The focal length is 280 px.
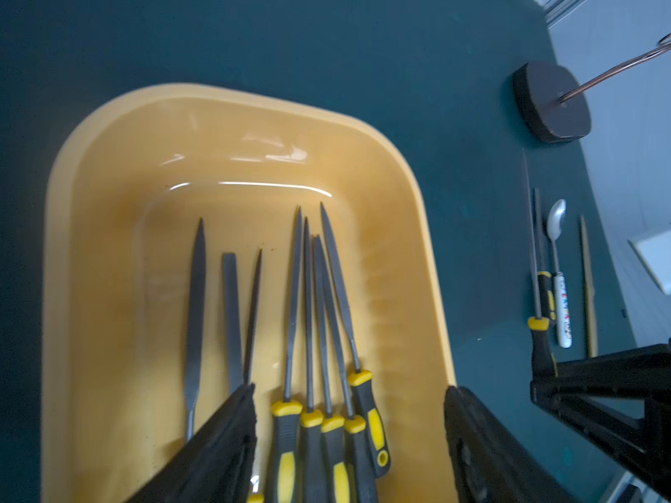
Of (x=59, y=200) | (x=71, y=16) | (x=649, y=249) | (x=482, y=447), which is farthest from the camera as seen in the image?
(x=71, y=16)

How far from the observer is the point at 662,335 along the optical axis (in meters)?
0.43

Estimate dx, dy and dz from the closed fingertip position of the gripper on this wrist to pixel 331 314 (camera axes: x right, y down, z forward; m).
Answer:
(-0.010, -0.008, 0.098)

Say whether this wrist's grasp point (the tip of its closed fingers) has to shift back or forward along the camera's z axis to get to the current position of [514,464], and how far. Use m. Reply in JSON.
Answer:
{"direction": "back", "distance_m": 0.036}

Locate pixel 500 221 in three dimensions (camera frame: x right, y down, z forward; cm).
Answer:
(19.3, -3.3, 31.5)

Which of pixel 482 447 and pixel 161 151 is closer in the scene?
pixel 482 447

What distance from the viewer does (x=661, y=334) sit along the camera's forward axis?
0.43 m

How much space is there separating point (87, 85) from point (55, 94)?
15 millimetres

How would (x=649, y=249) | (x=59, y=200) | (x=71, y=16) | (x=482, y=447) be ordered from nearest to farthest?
(x=482, y=447) → (x=59, y=200) → (x=649, y=249) → (x=71, y=16)

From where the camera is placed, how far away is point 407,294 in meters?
0.18

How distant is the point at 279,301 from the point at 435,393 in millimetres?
107

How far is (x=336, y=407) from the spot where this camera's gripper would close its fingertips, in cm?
10.0

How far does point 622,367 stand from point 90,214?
0.27 m

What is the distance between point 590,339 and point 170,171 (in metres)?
0.50

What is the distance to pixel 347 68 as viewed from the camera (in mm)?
249

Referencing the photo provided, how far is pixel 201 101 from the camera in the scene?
0.419 ft

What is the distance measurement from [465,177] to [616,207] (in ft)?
1.26

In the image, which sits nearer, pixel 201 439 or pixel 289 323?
pixel 201 439

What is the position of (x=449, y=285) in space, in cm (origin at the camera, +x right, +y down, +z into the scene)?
(10.8, 2.9, 25.8)

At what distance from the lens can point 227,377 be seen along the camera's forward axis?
162 millimetres

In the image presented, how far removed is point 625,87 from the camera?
434 millimetres

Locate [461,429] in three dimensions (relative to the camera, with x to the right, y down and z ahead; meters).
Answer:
(0.037, 0.049, 0.082)

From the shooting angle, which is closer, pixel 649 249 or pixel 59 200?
pixel 59 200

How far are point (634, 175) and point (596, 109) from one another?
0.13 m

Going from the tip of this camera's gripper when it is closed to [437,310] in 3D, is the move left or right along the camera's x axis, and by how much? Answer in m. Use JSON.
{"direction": "right", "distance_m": 0.052}

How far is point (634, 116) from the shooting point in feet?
1.41

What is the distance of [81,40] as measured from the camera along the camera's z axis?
161 millimetres
